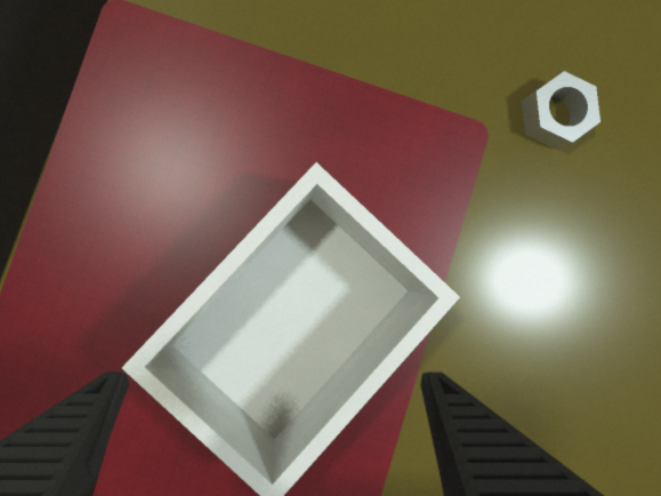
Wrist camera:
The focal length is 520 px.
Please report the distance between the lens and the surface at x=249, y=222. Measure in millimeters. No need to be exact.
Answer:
323
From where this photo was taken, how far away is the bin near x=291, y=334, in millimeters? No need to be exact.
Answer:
320
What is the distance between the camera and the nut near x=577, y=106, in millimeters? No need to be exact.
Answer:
335
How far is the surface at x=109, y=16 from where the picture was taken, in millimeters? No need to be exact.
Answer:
318
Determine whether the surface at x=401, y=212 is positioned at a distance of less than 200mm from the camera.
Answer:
No
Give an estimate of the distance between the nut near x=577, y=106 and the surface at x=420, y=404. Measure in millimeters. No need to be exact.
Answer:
213
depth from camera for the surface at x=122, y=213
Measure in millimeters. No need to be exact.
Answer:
316
